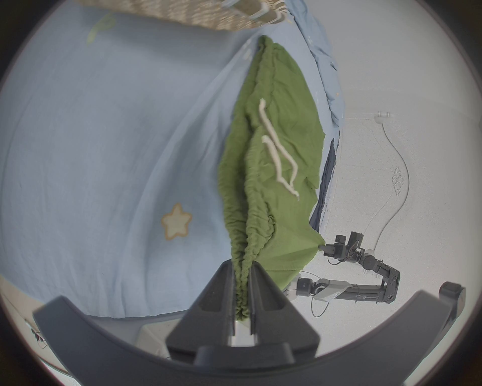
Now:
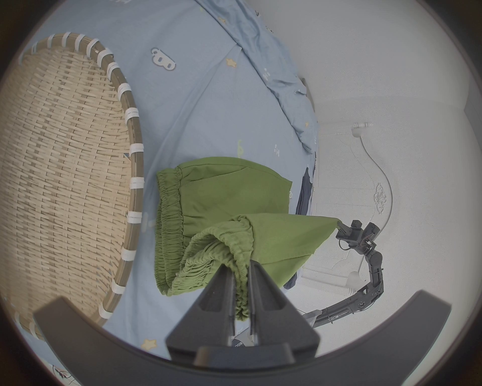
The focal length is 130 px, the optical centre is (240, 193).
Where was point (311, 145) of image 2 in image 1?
[338, 116]
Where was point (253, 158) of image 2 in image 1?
hidden
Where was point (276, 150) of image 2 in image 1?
[316, 97]
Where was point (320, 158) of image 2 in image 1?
[344, 137]
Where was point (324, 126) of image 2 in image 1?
[349, 110]
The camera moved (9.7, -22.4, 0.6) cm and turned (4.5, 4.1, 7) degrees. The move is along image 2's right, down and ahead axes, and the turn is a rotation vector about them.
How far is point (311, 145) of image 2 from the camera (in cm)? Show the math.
Match in image 1: (338, 116)
Lens distortion: too large to triangulate
Depth ≈ 73.4 cm
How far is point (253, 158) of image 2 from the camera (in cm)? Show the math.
Match in image 1: hidden, so can't triangulate
Depth ≈ 32.8 cm
